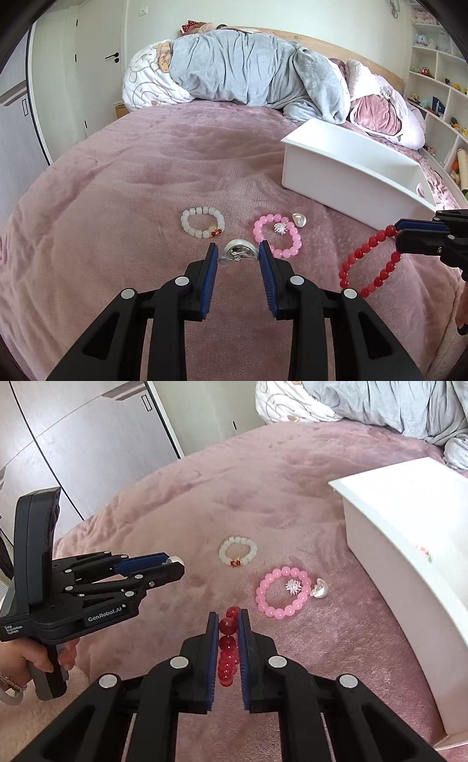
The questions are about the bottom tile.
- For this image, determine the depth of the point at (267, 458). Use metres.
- Depth: 0.558 metres.
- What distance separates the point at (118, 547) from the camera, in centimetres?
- It's about 44.3 centimetres away.
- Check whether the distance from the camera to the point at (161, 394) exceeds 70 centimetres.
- Yep.
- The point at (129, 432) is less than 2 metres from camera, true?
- Yep.
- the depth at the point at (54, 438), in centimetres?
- 104.0 centimetres or so.
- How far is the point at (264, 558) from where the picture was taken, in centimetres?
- It's roughly 32.8 centimetres from the lens.
